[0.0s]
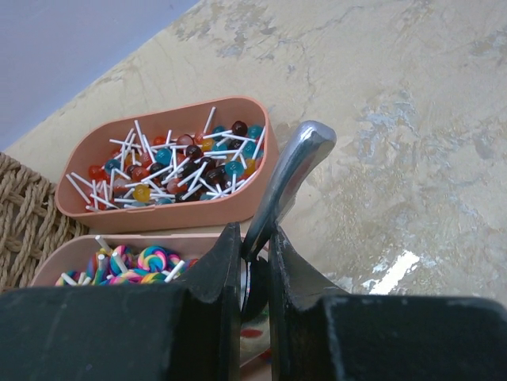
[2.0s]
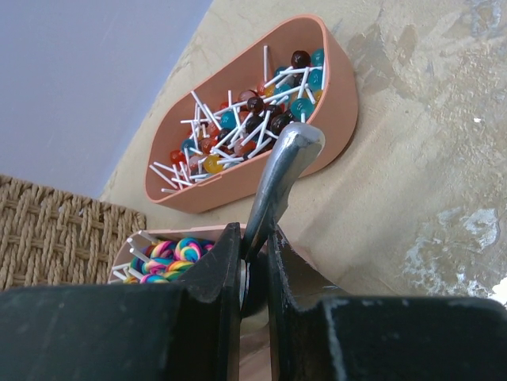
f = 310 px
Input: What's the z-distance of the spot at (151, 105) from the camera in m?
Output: 0.457 m.
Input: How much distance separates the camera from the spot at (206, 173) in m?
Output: 0.242 m.
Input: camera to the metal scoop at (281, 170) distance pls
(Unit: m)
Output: 0.106 m.
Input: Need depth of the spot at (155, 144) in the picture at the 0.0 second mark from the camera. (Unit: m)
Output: 0.295 m.
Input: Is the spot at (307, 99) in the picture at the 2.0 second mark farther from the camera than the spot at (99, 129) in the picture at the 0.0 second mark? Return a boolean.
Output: False
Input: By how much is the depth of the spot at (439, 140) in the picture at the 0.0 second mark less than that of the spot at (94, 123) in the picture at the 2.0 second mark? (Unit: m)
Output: 0.214 m.
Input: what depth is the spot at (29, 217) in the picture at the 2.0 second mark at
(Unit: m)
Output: 0.260 m.
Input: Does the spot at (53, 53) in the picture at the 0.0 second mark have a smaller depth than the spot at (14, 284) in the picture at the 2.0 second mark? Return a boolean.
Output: False
